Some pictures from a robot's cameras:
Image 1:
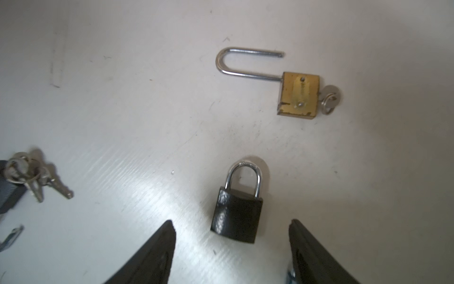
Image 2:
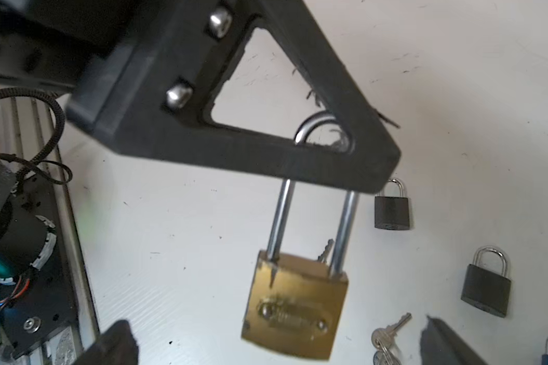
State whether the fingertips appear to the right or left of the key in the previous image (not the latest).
right
